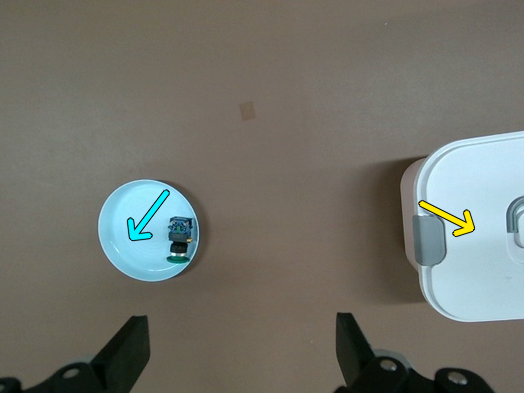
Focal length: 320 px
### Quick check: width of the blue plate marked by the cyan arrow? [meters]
0.186 m, roughly.

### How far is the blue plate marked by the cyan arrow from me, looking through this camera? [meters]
I'd estimate 0.584 m.

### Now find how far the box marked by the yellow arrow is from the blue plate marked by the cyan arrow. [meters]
~0.538 m

